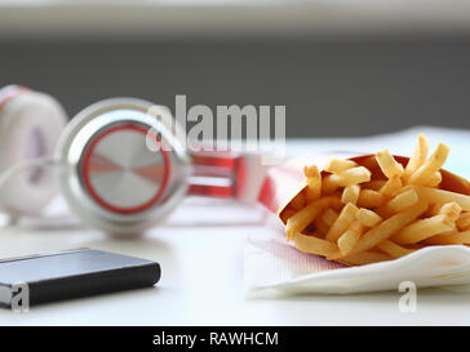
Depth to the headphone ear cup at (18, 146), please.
83.2cm.
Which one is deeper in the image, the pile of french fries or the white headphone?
The white headphone.
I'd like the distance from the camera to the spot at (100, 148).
75.8cm.
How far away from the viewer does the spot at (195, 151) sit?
84.2cm.
